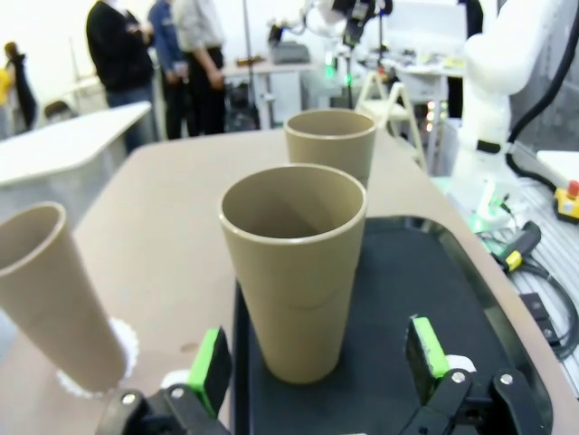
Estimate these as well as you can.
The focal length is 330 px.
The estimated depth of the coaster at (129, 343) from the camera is 29 cm.
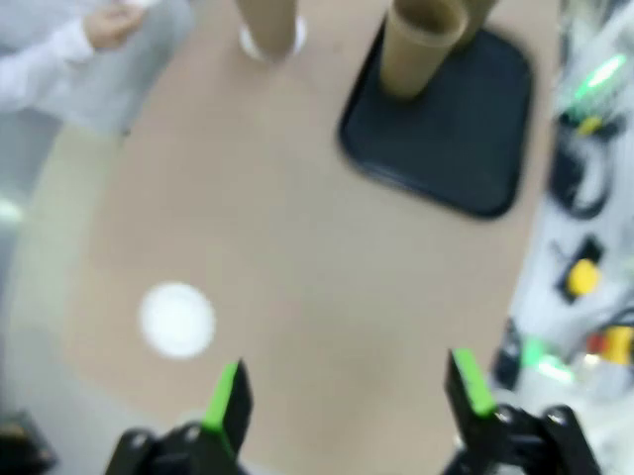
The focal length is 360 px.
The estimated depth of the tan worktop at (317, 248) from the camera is 46 cm.
